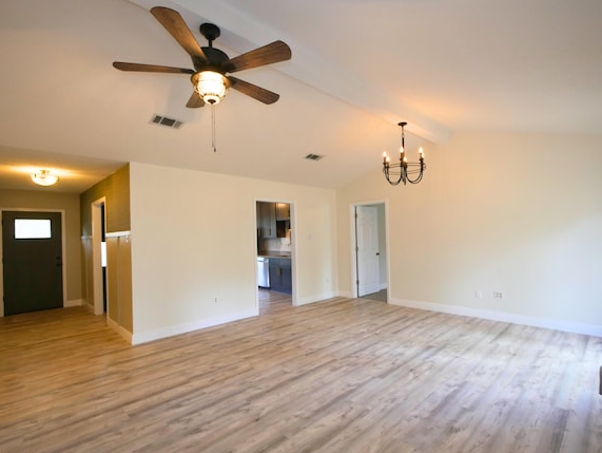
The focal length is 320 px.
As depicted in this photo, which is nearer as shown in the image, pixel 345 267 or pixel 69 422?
pixel 69 422

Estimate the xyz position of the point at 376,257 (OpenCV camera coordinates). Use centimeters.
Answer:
(183, 74, 766)

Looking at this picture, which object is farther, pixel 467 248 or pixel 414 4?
pixel 467 248

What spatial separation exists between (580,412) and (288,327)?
11.0ft

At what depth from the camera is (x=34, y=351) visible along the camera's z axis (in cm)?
410

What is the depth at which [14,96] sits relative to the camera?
276 centimetres

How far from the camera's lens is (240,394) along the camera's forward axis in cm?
284

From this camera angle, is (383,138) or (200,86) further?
(383,138)

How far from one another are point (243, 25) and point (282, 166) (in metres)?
3.13

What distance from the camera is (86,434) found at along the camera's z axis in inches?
90.2

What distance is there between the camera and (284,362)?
352cm

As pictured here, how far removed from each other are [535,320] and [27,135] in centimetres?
687

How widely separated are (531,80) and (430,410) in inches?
113

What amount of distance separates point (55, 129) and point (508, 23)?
13.3 feet

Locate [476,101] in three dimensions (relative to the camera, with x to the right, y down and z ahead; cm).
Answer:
(193, -137, 355)

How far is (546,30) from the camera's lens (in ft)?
6.43

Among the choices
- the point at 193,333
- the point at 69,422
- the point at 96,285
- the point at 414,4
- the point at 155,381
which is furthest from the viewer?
the point at 96,285

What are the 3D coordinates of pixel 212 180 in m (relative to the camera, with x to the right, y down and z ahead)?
(-1.43, -0.74, 5.13)

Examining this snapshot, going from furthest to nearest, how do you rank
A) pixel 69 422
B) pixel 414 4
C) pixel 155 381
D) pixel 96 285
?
pixel 96 285 → pixel 155 381 → pixel 69 422 → pixel 414 4

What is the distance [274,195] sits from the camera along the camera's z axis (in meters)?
6.03

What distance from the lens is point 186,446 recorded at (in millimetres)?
2144

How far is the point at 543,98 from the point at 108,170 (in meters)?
5.57

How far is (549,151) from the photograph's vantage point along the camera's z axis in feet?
14.9
